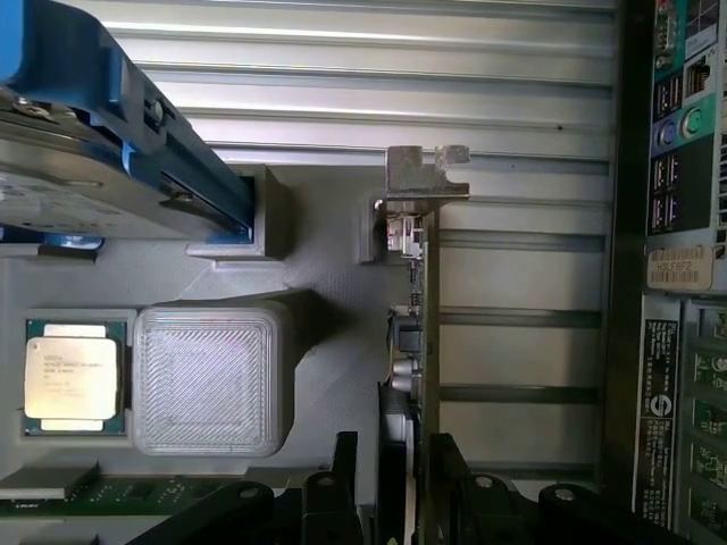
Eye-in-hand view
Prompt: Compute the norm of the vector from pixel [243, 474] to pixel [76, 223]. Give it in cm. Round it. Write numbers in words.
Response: fourteen centimetres

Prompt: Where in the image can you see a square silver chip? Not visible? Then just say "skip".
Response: [74, 375]

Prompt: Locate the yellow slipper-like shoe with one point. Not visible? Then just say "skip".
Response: skip

